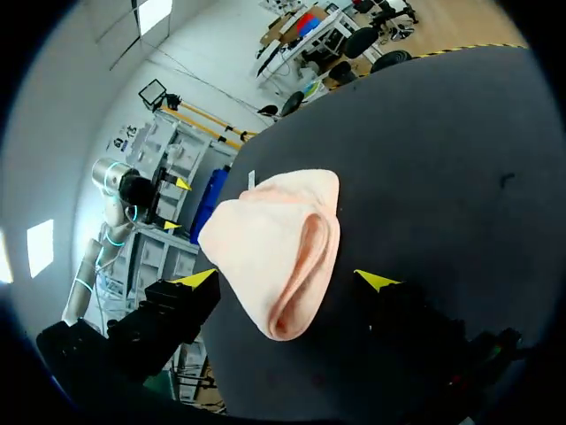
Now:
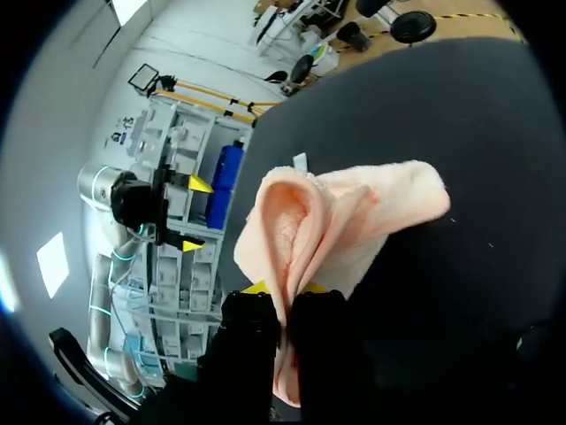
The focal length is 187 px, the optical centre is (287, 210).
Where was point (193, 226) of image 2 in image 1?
[177, 239]
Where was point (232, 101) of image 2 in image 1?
[227, 128]
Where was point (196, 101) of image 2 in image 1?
[195, 123]
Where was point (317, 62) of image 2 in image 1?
[307, 99]
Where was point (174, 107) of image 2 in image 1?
[175, 126]
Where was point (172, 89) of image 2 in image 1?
[175, 108]
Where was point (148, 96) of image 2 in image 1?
[153, 110]
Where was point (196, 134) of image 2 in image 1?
[191, 154]
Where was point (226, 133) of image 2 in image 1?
[218, 157]
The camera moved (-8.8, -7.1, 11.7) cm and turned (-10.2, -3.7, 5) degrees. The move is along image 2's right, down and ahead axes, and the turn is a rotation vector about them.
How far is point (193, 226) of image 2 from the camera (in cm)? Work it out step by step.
In image 1: (177, 239)
Lens distortion: too large to triangulate
Estimated depth ≈ 170.3 cm
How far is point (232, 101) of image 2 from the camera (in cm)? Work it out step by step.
In image 1: (227, 128)
Lens distortion: too large to triangulate
Estimated depth ≈ 171.1 cm
